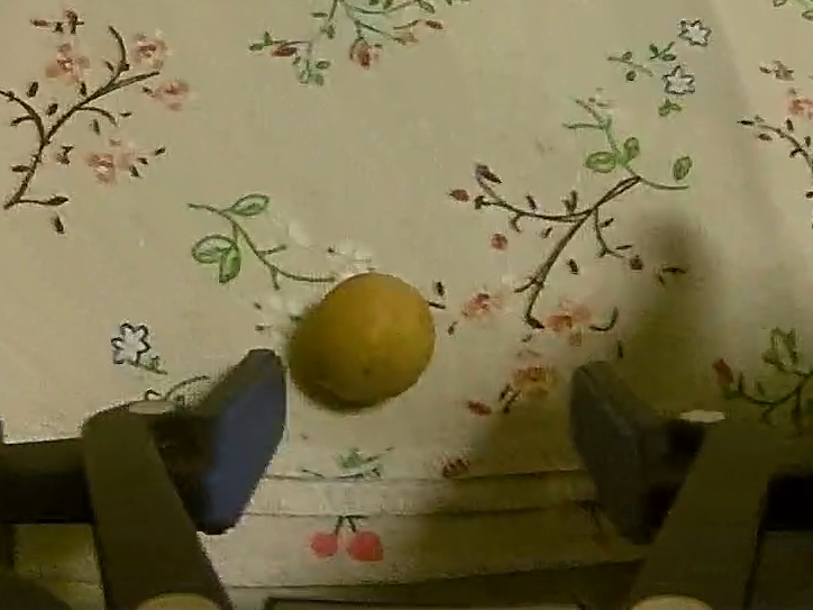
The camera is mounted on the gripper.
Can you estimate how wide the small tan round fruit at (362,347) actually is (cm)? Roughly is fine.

3 cm

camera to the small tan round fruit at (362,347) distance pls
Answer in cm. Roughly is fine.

16 cm

